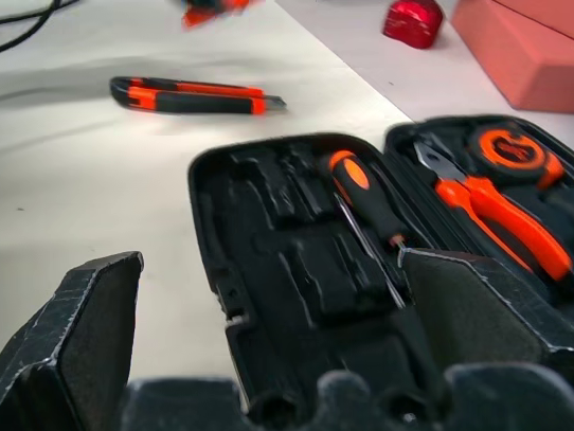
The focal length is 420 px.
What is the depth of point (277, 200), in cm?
27.0
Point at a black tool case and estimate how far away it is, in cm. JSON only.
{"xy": [308, 307], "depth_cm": 22.4}
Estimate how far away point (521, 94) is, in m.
0.387
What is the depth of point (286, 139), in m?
0.296
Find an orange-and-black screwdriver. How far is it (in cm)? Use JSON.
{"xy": [508, 156], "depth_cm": 29.4}
